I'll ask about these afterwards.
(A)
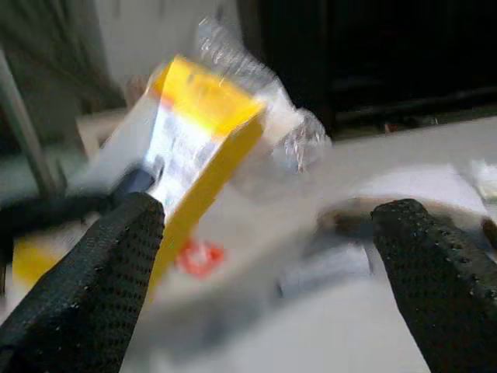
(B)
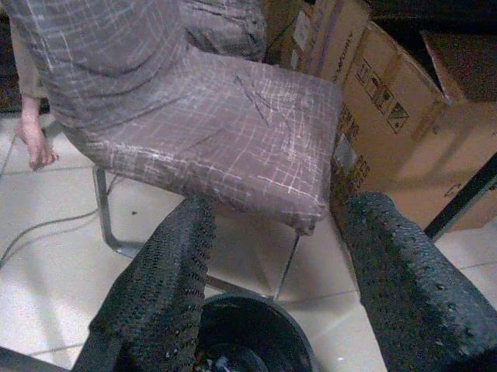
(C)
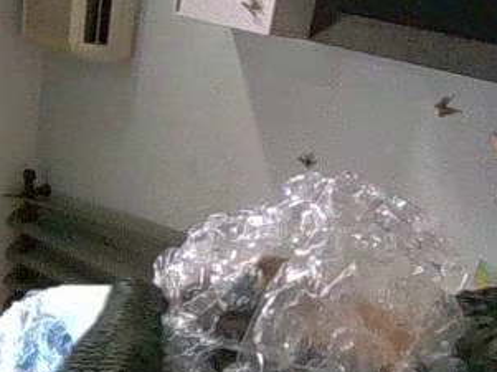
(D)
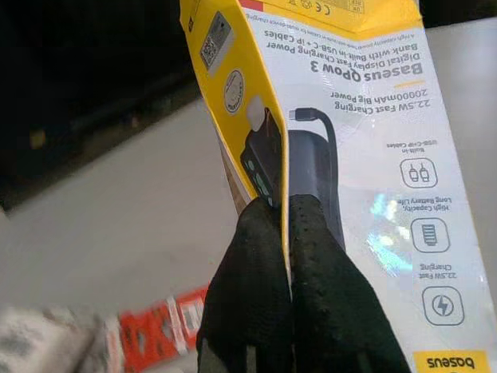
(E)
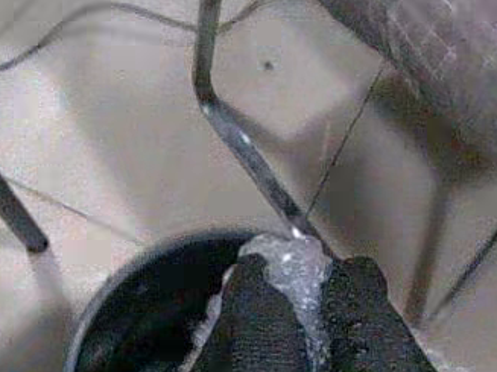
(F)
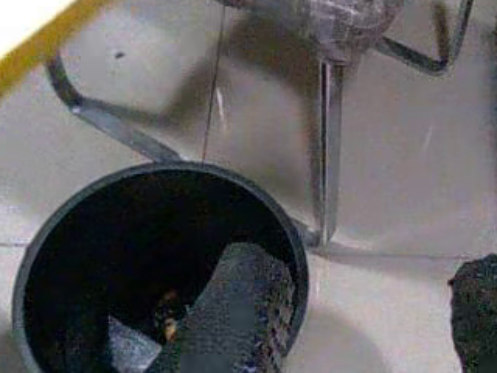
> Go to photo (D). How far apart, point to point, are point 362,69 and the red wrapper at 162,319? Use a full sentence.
The vector from point 362,69 to the red wrapper at 162,319 has a length of 25.7 cm.
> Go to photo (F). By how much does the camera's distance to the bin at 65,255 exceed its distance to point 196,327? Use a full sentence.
Compared with point 196,327, the bin at 65,255 is farther from the lens by 52.9 cm.
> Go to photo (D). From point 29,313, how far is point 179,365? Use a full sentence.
The real-world distance between point 29,313 and point 179,365 is approximately 13.2 cm.
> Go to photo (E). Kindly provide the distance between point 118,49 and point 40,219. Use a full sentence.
The distance from point 118,49 to point 40,219 is 29.1 cm.
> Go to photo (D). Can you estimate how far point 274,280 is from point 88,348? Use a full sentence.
Point 274,280 lies at a distance from point 88,348 of about 27.9 cm.
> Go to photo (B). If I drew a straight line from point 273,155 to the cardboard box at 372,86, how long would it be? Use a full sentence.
Point 273,155 and the cardboard box at 372,86 are 37.6 cm apart.
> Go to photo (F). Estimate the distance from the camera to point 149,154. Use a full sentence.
The camera depth at point 149,154 is 91.2 cm.
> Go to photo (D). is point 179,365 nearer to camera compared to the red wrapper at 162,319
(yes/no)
yes
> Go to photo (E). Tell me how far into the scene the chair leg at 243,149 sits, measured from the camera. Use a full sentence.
The chair leg at 243,149 has a depth from the camera of 84.2 cm.
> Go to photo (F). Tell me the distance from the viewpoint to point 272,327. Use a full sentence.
The estimated depth of point 272,327 from the camera is 8.2 cm.
